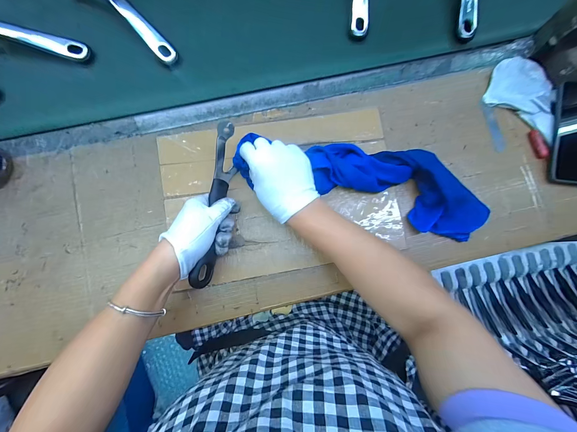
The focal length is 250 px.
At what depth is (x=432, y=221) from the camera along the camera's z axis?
0.385 metres

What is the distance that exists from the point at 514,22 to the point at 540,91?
0.490 ft

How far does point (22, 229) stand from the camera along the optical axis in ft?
1.227

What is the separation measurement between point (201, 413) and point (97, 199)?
1.143 feet

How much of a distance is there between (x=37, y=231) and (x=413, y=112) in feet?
2.070

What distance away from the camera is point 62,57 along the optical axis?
15.69 inches

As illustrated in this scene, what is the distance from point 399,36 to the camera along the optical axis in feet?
1.463

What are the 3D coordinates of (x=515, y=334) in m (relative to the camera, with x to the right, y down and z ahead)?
(0.492, 0.258, 0.540)

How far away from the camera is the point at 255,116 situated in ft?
1.365

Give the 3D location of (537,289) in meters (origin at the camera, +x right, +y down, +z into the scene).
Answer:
(0.583, 0.171, 0.582)

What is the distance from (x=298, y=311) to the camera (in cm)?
42.2

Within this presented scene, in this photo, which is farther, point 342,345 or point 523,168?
point 523,168

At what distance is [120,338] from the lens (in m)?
0.267

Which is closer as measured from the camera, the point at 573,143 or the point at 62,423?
the point at 62,423

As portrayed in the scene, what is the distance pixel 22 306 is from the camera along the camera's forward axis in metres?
0.368

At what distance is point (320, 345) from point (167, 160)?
347 mm

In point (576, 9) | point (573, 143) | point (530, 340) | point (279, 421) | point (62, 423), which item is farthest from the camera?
point (530, 340)

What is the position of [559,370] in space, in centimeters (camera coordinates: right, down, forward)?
(56.2, 32.2, 51.6)

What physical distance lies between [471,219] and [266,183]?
320mm

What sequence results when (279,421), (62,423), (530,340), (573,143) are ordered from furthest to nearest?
1. (530,340)
2. (573,143)
3. (62,423)
4. (279,421)

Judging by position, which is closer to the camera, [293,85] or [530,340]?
[293,85]

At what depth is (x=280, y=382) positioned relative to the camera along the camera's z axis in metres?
0.224

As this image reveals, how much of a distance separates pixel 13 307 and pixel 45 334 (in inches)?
2.46
